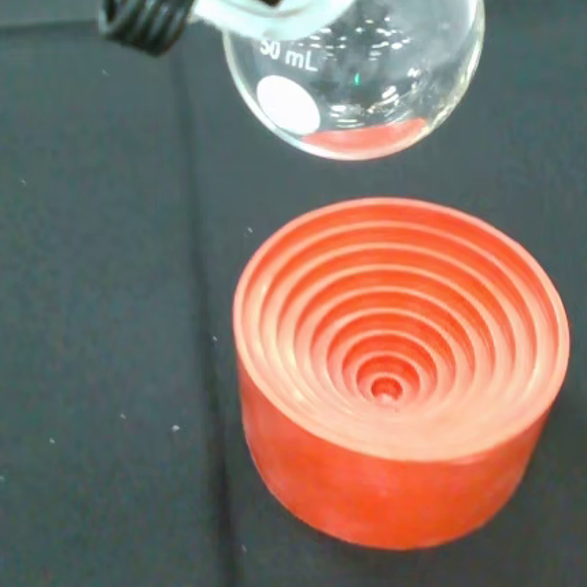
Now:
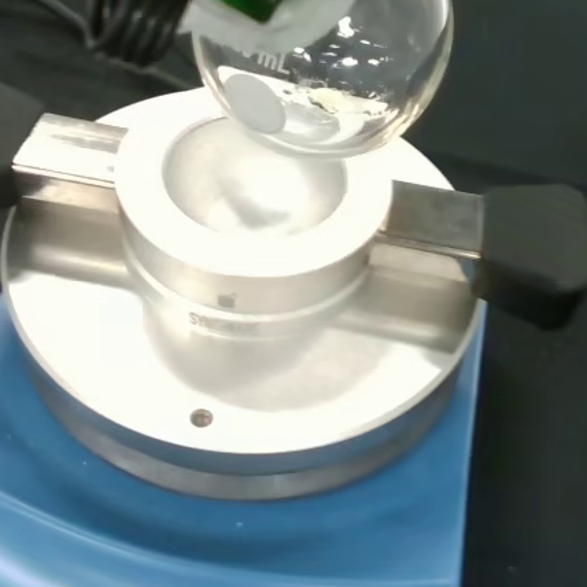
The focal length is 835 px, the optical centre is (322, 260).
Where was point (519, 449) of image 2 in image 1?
out of view
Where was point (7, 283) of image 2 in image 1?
out of view
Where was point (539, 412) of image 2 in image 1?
out of view
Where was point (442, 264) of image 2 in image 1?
out of view
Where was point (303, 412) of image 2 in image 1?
out of view
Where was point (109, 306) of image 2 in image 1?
out of view
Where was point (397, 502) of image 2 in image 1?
out of view
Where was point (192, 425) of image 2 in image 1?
out of view
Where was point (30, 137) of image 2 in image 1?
out of view
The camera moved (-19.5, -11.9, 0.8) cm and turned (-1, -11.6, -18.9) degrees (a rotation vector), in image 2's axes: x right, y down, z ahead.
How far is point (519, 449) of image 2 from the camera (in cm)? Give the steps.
In image 1: out of view, so can't triangulate
Depth by eye ≈ 32.1 cm
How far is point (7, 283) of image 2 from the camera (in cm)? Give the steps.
In image 1: out of view, so can't triangulate
Depth by eye ≈ 23.4 cm
